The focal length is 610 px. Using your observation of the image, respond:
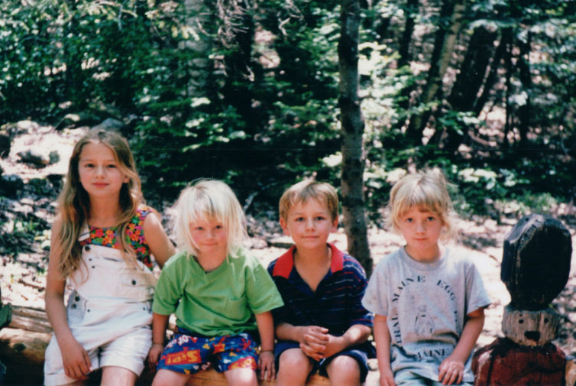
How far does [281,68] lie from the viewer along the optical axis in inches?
344

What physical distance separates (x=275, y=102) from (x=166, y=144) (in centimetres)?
162

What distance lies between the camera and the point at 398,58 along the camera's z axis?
10562 millimetres

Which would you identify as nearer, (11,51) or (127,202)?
(127,202)

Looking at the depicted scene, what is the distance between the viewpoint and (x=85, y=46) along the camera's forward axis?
379 inches

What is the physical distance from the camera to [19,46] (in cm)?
985

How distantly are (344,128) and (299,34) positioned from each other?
3.70 metres

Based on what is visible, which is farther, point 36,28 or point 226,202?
point 36,28

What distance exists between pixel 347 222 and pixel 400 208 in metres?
2.24

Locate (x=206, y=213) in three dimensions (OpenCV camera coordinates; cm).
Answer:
(-40, 10, 300)

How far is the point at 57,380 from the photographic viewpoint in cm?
297

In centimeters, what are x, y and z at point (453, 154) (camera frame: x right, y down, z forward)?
(274, -63, 1007)

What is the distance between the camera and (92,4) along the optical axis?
5457 mm

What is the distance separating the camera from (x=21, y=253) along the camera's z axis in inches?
257

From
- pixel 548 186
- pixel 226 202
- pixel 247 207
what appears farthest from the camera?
pixel 548 186

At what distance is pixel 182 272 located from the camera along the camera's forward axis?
122 inches

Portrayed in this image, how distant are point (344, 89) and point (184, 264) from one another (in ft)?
7.90

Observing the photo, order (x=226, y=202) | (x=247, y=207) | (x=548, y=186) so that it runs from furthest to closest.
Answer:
(x=548, y=186) → (x=247, y=207) → (x=226, y=202)

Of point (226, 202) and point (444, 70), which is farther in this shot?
point (444, 70)

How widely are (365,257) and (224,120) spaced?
12.5 ft

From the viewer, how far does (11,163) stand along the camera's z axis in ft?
29.3

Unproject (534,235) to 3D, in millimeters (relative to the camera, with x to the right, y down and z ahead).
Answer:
(1055, 183, 2586)

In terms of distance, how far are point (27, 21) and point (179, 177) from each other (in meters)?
3.96
